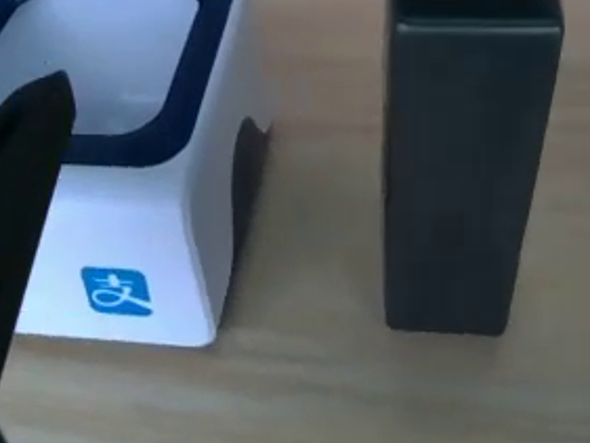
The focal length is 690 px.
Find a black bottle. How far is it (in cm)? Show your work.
Pixel: (475, 5)
Opposite edges: (388, 45), (560, 50)
Size in the image = sqrt((560 - 388)^2 + (50 - 45)^2) = 172 px
True size: about 3.3 cm
Depth = focal length * true size / size in the image = 690 * 3.3 / 172 = 13.2 cm
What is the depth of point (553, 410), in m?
0.18
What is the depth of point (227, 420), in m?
0.18
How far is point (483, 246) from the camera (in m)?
0.17
